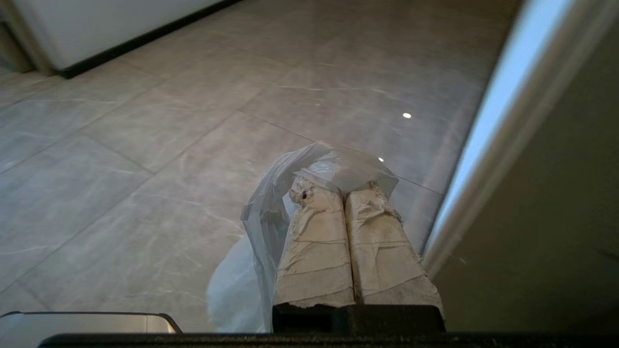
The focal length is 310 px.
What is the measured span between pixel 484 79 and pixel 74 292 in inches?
68.73

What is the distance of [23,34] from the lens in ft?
4.146

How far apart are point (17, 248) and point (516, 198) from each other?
111.7 cm

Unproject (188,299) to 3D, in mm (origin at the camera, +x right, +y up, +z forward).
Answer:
(-288, -295, 737)

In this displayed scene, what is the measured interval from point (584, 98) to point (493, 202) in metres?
0.145

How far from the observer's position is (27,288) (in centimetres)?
74.7

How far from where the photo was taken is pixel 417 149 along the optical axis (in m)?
1.124

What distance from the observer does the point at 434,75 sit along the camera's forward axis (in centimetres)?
148.2

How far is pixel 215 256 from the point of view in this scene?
0.816 meters

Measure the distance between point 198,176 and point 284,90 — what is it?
1.856ft

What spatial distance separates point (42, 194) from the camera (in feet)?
3.082

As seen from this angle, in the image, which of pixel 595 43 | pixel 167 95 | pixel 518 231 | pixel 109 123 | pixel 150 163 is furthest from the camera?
pixel 167 95

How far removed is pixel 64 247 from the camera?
82.1 cm

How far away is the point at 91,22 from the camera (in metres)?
1.370

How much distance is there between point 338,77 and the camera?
1.442 m

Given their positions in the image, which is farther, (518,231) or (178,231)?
(178,231)

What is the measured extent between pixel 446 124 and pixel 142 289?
1.158m

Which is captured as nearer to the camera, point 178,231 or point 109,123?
point 178,231

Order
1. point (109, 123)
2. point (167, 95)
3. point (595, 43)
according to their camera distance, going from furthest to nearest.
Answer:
point (167, 95), point (109, 123), point (595, 43)

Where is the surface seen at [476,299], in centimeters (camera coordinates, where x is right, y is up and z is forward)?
(26.0, -19.4, 48.3)

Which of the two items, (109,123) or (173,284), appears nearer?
(173,284)

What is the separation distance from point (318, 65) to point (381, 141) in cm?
59.6

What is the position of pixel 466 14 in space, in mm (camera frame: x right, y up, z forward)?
(1026, 1054, 2020)
